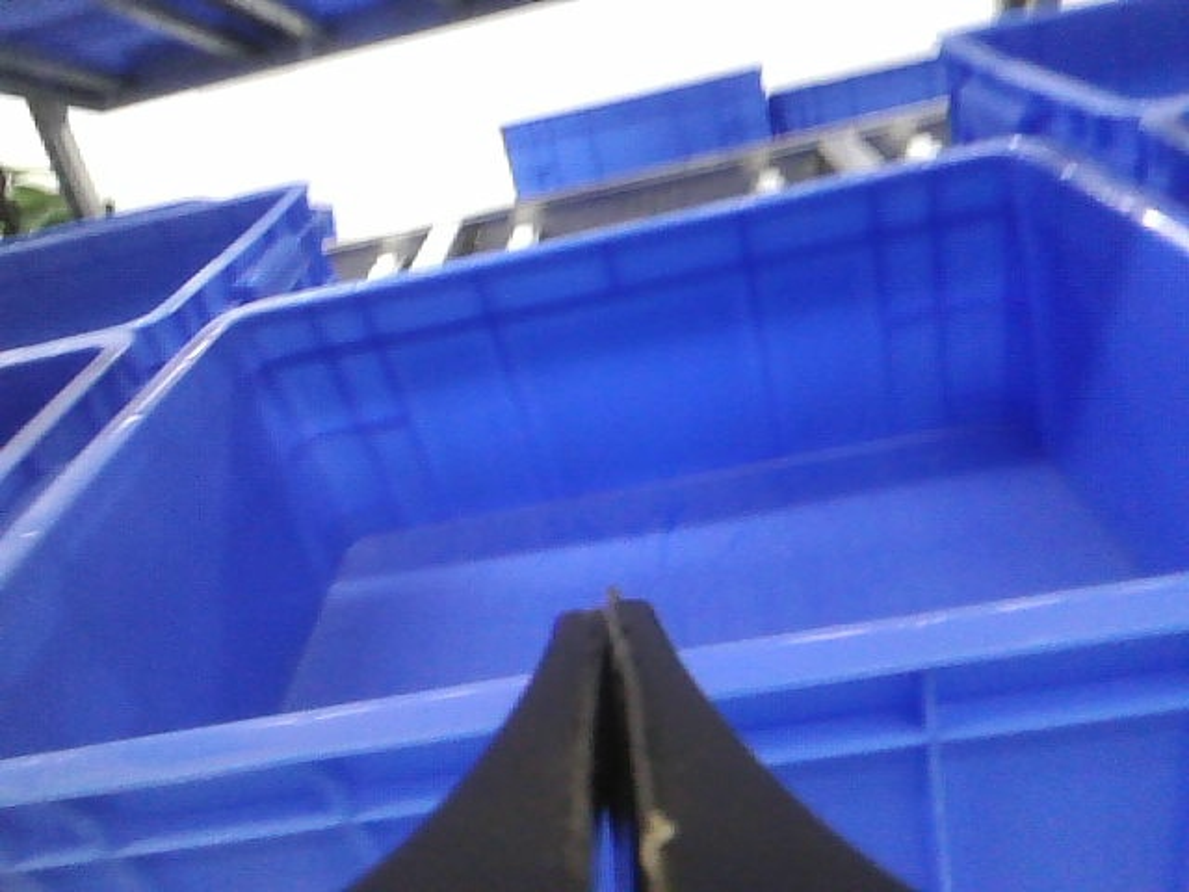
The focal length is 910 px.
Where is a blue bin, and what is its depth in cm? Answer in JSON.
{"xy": [571, 149], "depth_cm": 149.7}
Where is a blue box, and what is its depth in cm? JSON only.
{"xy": [810, 106], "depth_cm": 175.0}
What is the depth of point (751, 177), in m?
1.130
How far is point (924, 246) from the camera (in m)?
0.466
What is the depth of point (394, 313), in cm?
48.9
